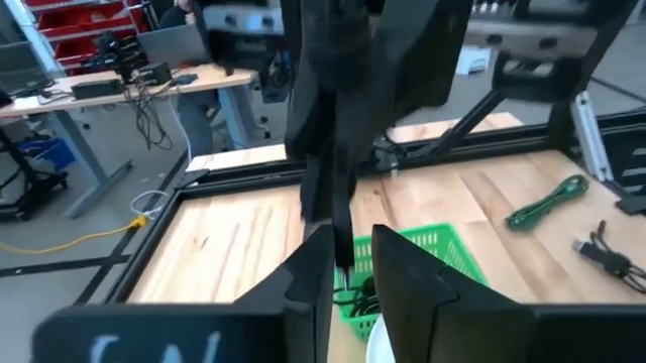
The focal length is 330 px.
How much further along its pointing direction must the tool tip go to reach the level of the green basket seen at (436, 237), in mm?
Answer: approximately 268 mm
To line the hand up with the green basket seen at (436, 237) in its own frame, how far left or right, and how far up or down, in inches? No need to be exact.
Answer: right: 5 in, down: 6 in
